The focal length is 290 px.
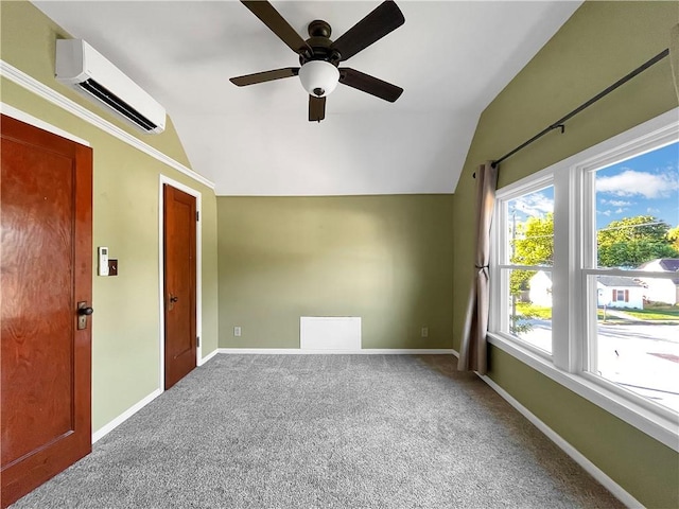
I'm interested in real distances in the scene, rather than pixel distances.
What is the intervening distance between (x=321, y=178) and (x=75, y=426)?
315 cm

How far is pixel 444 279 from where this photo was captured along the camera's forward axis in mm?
3916

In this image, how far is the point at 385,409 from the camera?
2443mm

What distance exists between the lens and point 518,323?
2.66 metres

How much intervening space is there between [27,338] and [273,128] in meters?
2.61

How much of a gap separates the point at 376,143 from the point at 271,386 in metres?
2.86

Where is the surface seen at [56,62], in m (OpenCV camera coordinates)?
(-1.76, -1.20, 1.79)

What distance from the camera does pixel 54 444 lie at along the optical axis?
5.62 ft

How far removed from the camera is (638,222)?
5.21 feet

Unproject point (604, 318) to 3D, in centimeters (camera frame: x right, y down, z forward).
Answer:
(166, 40, 180)

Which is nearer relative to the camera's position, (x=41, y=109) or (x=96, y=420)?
(x=41, y=109)

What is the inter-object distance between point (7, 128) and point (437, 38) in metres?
2.56

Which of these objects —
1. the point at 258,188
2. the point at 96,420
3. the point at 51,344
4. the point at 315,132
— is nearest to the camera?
the point at 51,344

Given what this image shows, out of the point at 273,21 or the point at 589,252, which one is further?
the point at 589,252

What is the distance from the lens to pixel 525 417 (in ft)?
7.49

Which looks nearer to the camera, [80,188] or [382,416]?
[80,188]

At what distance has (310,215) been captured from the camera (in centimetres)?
395

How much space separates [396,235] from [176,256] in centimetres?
266

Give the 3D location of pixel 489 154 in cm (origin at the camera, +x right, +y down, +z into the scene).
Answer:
(152, -101, 291)

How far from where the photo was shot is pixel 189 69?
2.27 m

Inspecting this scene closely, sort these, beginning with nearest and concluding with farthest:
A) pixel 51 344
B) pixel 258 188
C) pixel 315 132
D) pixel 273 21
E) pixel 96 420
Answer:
1. pixel 273 21
2. pixel 51 344
3. pixel 96 420
4. pixel 315 132
5. pixel 258 188

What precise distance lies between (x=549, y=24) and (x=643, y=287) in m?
1.75

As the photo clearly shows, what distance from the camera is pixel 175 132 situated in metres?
3.13
